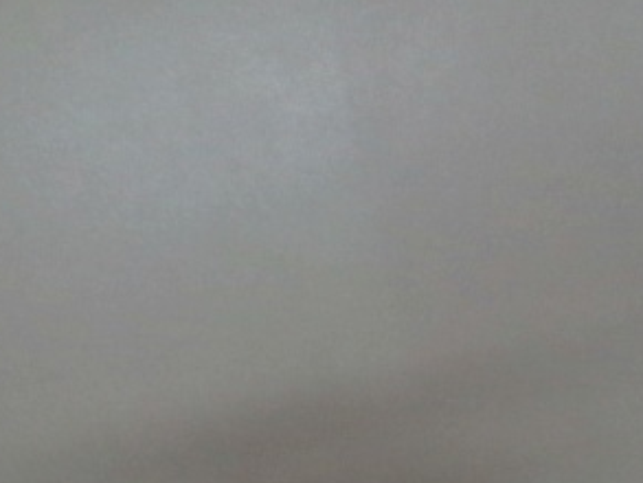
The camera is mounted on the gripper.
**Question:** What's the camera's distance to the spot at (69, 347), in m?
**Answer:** 0.557 metres

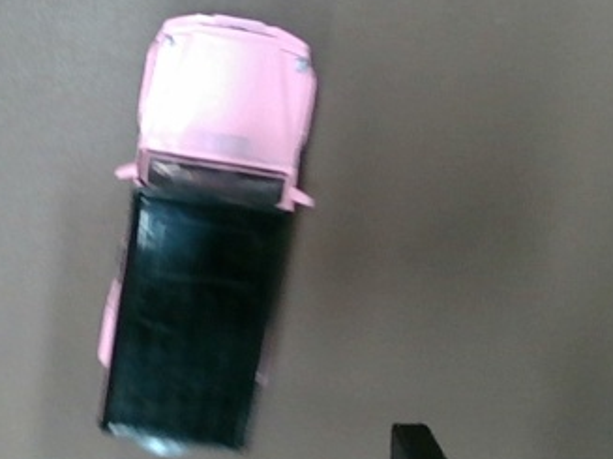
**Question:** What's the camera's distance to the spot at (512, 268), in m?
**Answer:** 0.254 metres

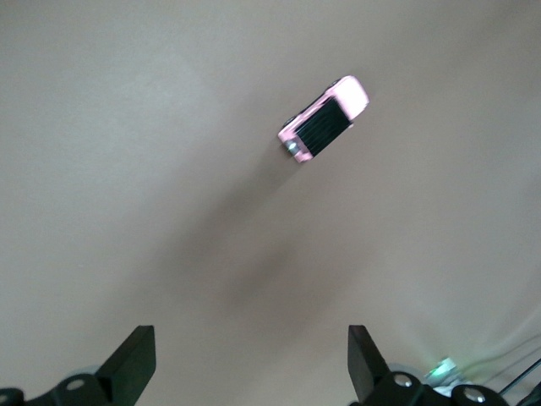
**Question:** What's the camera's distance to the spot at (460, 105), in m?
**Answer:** 0.499 metres

